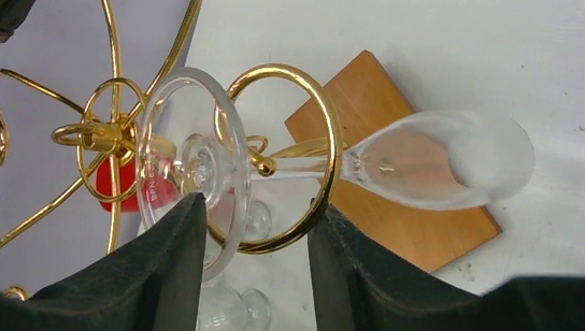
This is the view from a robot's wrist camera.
Operator: Let me know whether pixel column 162, row 291 is farther from the camera than 8 inches.
Robot: No.
Operator: What's the camera-distance offset of pixel column 207, row 69 beyond pixel column 436, row 20?
Robot: 9.3 inches.
Operator: Estimate the distance between the camera and pixel column 75, row 252.
Robot: 28.2 inches.
Operator: So how far away from us is pixel column 354, row 186 in this picture?
Robot: 19.4 inches.
Operator: i need the depth for pixel column 331, row 260
Robot: 4.3 inches.
Operator: What's the distance to pixel column 4, row 191 from the camera position?
Robot: 24.2 inches.
Operator: Any idea how far pixel column 162, row 291 is from pixel column 207, row 69?
Robot: 25.9 inches.
